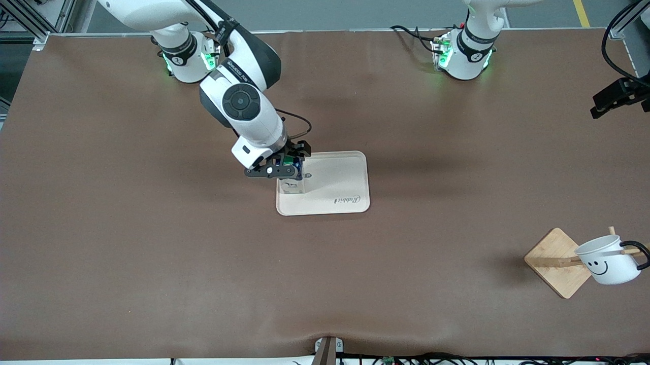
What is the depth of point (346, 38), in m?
1.332
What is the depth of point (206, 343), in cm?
96.7
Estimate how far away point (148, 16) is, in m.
0.598
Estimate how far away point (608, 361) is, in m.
0.915
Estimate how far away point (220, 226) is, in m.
1.087
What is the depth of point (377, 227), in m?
1.071
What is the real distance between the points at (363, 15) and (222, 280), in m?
2.131
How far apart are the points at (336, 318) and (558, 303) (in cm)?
65.2
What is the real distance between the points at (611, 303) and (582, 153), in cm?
48.9
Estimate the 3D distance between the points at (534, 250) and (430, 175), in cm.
38.6
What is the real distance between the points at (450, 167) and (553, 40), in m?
0.732
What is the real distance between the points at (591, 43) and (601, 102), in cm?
103.1
